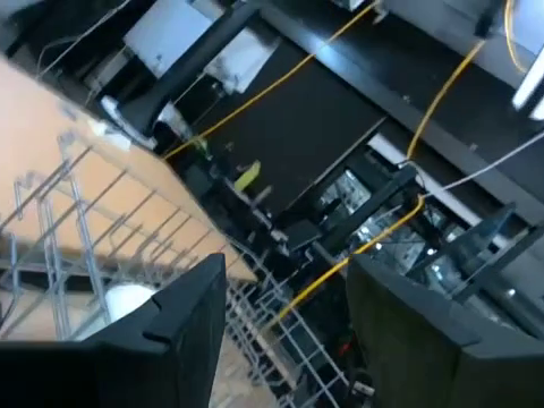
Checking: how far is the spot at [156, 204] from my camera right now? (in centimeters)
Approx. 108.2 centimeters
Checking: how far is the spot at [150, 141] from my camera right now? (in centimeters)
Approx. 203.2 centimeters
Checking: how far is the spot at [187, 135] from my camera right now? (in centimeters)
Approx. 258.1 centimeters
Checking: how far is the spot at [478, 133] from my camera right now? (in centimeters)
Approx. 309.7 centimeters
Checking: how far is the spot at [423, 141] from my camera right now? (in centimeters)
Approx. 318.1 centimeters
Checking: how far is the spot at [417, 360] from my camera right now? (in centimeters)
Approx. 7.0 centimeters
